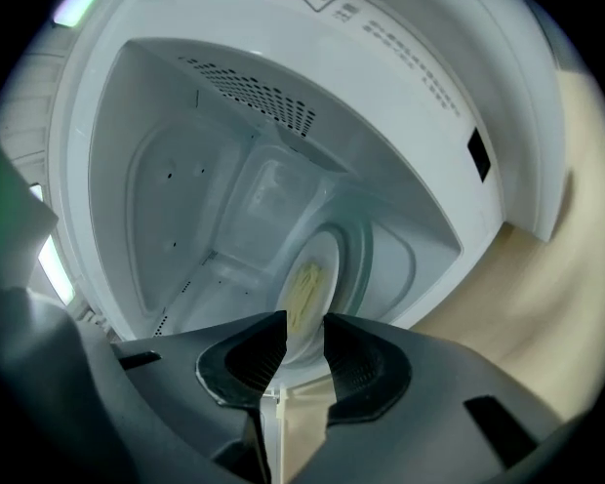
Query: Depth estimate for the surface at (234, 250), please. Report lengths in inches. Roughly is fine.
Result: 13 inches
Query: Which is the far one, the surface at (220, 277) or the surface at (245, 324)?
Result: the surface at (220, 277)
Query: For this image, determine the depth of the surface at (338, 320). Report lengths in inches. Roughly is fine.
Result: 4 inches
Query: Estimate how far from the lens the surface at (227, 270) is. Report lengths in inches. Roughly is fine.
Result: 13 inches
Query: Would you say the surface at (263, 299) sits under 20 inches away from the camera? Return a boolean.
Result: true
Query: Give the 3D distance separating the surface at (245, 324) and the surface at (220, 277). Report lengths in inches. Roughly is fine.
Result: 11 inches
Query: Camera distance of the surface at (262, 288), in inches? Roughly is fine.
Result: 13 inches
